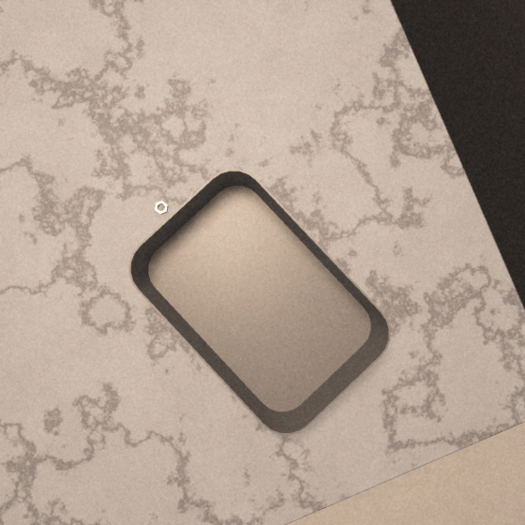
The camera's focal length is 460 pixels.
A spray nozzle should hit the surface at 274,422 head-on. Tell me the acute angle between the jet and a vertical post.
90 deg
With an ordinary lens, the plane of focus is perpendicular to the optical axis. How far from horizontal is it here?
2 deg
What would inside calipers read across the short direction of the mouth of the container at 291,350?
0.16 m
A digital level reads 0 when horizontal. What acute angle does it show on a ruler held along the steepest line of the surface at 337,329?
0 deg
